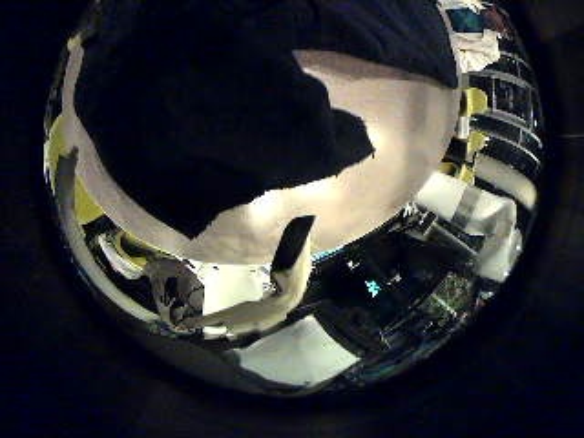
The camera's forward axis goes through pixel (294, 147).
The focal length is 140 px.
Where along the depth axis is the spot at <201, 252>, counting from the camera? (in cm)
8.5 centimetres
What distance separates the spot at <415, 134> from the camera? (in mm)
121 millimetres
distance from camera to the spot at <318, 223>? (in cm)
10.8 centimetres
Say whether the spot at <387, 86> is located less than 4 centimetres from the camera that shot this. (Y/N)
N
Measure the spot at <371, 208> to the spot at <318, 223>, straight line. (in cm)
6.2 centimetres
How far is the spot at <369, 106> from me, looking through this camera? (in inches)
3.7 inches
